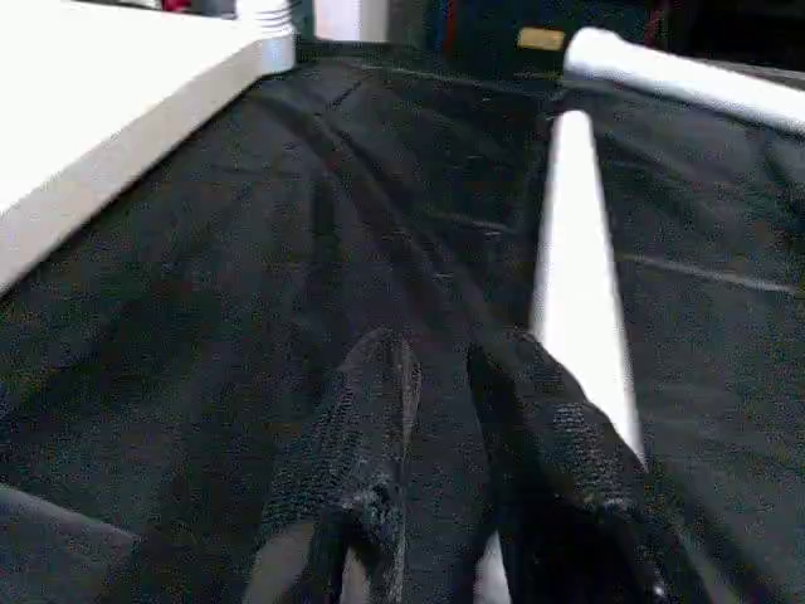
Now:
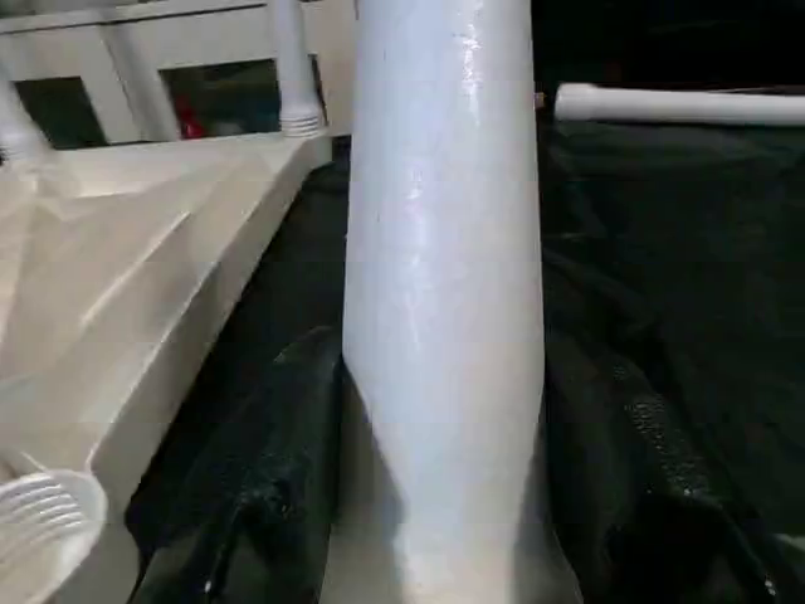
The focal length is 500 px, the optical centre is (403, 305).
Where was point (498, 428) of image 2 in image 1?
out of view
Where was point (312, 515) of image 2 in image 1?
on the gripper
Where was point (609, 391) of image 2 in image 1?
on the gripper
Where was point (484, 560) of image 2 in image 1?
out of view
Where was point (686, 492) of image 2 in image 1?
on the gripper
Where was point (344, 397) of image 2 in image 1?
on the gripper
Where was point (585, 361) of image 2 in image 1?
on the gripper
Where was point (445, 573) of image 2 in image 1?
out of view
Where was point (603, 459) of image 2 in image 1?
on the gripper
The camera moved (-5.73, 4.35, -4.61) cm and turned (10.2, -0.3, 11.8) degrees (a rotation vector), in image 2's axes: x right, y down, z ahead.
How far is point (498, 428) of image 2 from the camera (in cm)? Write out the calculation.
Same point in image 1: out of view, so can't triangulate
Estimated depth ≈ 8.4 cm
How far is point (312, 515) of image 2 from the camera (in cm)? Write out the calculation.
Same point in image 1: it moves with the camera, so can't triangulate
Estimated depth ≈ 7.2 cm
